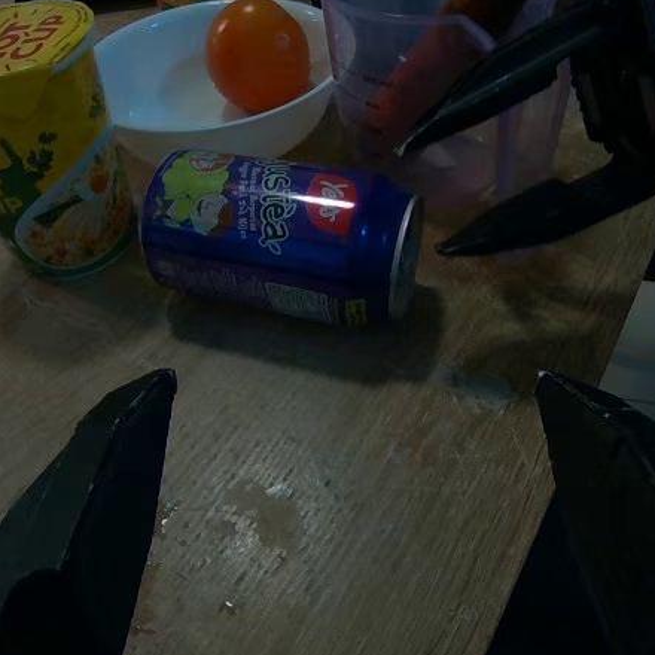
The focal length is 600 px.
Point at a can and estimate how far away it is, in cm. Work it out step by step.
Pixel: (305, 241)
Endpoints: (143, 219), (417, 257)
Span in pixels = sqrt((417 - 143)**2 + (257 - 219)**2) = 277 px
True span ~ 11.9 cm
Distance from the camera = focal length * true span / span in pixels = 600 * 11.9 / 277 = 25.8 cm
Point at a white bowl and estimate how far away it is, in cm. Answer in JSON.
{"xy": [167, 107], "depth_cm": 39.3}
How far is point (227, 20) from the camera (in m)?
0.362
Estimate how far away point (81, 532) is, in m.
0.067
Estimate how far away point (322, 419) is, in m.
0.235
